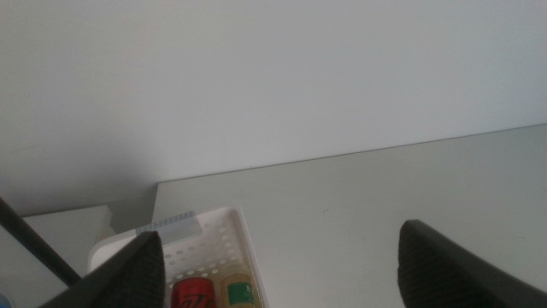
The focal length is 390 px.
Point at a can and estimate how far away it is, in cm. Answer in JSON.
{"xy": [192, 295], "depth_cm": 47.3}
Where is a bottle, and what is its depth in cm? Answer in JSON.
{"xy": [236, 282], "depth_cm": 48.2}
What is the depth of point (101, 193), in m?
0.719
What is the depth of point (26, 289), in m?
0.588
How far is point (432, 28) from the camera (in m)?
0.546
